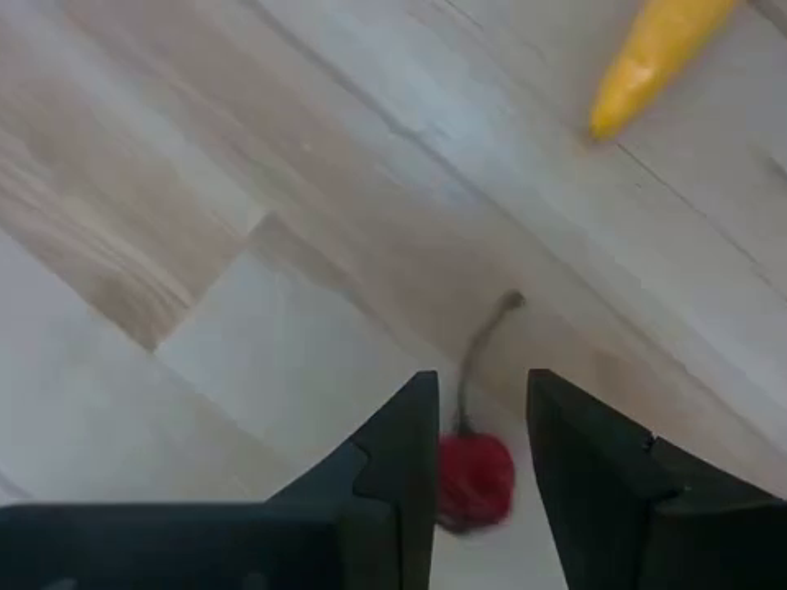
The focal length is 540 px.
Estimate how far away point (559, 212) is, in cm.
12.5
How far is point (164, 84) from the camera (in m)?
0.122
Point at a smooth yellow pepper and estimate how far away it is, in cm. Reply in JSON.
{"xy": [659, 53], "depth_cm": 11.4}
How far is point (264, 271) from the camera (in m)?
0.123
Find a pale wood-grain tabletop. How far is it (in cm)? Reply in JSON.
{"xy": [102, 246], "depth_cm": 12.2}
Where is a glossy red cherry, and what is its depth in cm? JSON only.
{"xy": [474, 481], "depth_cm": 11.6}
